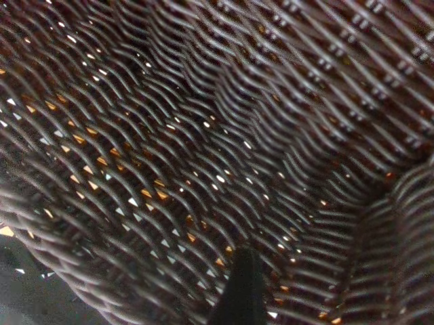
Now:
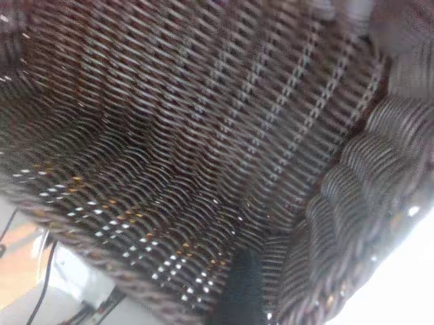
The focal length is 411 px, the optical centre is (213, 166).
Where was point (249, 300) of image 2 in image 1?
on the gripper
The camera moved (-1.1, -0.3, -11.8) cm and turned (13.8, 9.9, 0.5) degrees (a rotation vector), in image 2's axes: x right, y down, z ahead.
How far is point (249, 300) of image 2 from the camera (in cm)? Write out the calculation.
Same point in image 1: it moves with the camera, so can't triangulate
Depth ≈ 9.3 cm
